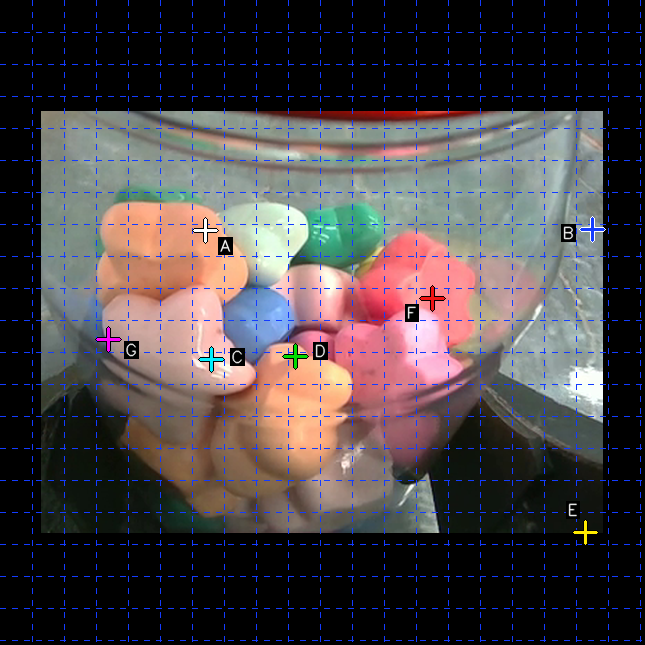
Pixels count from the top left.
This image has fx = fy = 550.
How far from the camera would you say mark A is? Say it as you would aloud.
eight centimetres
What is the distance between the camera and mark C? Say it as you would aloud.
eight centimetres
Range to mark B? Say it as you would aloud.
twenty-three centimetres
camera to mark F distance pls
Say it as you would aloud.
nine centimetres
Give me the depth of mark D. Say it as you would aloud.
eight centimetres
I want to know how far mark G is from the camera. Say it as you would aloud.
eight centimetres
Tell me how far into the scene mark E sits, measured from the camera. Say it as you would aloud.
seven centimetres
